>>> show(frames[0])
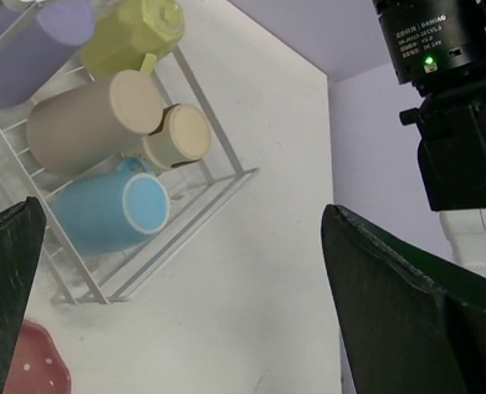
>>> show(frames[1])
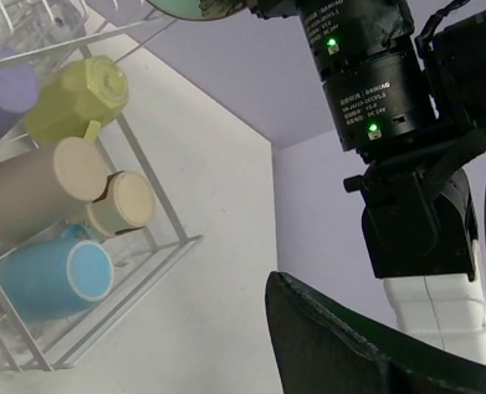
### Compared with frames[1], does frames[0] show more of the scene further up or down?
Down.

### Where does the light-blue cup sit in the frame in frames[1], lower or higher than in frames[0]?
Lower.

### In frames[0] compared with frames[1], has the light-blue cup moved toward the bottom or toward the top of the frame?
Toward the top.

